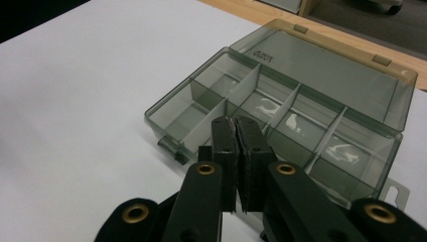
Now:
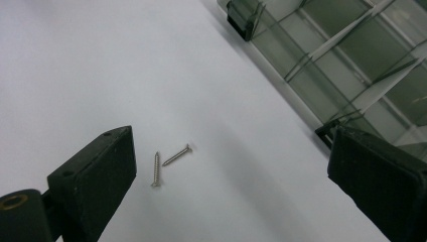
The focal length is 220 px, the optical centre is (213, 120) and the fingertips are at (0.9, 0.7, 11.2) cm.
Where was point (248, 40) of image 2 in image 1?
[184, 164]
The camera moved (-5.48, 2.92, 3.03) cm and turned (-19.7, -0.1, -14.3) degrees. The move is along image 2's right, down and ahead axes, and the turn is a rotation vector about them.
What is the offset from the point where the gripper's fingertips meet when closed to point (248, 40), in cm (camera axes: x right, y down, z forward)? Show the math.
Match in image 1: (184, 164)
Lens distortion: small
Corrected for the turn = (184, 164) rotated by (19.7, 0.1, 14.3) degrees = (184, 80)
Disparity in x = 184 - 248 = -64 px
Pixels from centre = 184 - 213 = -29 px
Depth = (focal length · move right - pixels from centre · move ahead) / disparity = (220 · (-5.48) - (-29) · 3.03) / (-64) = (-1205.6 - (-87.87)) / (-64) = -1117.73 / (-64) = 17.5 cm
Right of the camera = (x - centre x) · depth / focal length = (248 - 213) · 17.5 / 220 = 2.8 cm
Down from the camera = (y - centre y) · depth / focal length = (40 - 120) · 17.5 / 220 = -6.4 cm
From the fingertips = (right, down, depth) - fingertips = (2.8, -6.4, 17.5) - (0.9, 0.7, 11.2) = (1.9, -7.1, 6.3) cm
Is that point where the fingertips would close? no
